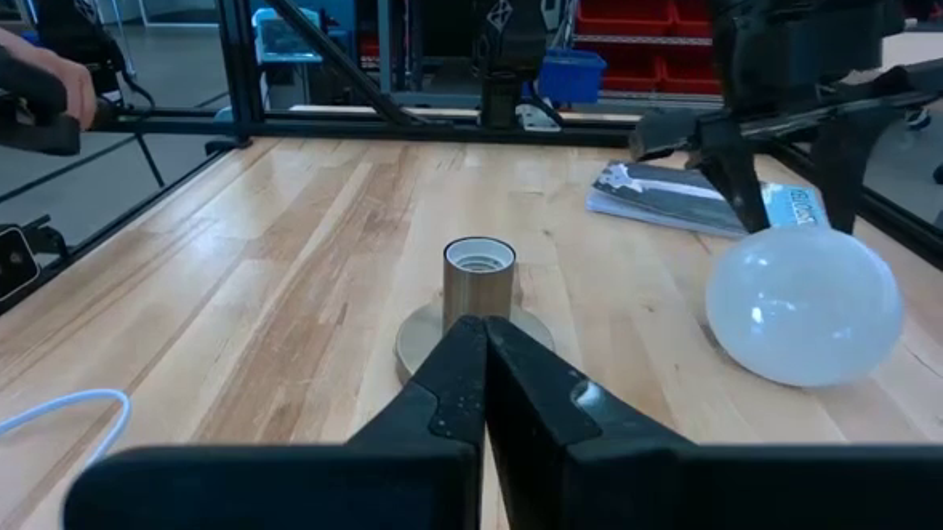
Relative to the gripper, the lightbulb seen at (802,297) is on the right.
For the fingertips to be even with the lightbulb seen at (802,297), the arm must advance 174 millimetres.
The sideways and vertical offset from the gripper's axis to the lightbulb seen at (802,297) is 205 millimetres to the right and 79 millimetres down.
